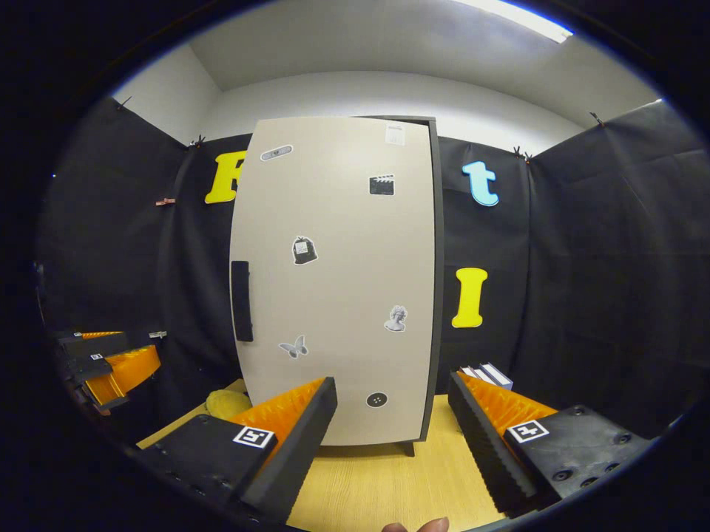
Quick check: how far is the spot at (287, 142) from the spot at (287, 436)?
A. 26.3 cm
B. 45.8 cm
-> A
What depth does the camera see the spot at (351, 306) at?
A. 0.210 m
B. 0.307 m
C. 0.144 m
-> A
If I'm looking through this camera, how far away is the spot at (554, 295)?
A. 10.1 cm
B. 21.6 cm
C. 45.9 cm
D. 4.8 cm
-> C
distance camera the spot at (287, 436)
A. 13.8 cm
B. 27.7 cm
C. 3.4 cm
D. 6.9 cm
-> D
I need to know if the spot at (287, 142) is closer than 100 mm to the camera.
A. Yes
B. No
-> B
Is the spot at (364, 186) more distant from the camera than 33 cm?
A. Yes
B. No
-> B
